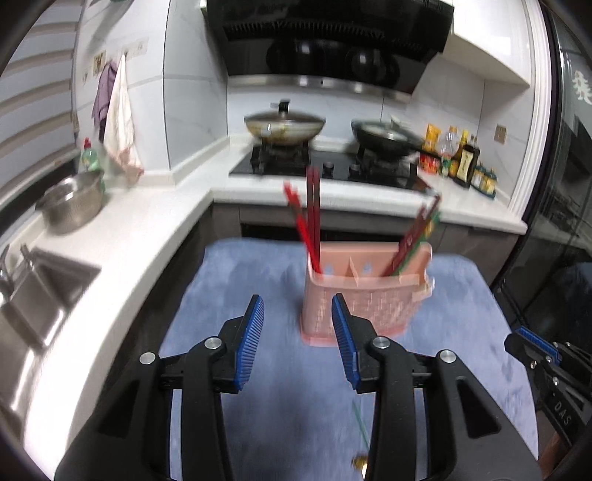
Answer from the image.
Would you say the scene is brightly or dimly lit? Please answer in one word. Brightly
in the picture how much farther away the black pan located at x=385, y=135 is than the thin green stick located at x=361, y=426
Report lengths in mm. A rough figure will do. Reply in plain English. Behind the thin green stick located at x=361, y=426, at a greater camera distance, sits the black pan located at x=385, y=135, by 503 mm.
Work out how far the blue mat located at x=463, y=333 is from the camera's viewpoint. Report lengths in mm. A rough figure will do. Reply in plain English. The blue mat located at x=463, y=333 is at a depth of 330 mm.
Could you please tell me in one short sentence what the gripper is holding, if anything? The gripper isn't holding anything.
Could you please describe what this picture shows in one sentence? Black gripper parts with blue fingertips are in front of a blue-covered surface holding a pink basket of sticks, in a kitchen with white counters, a stove and a sink.
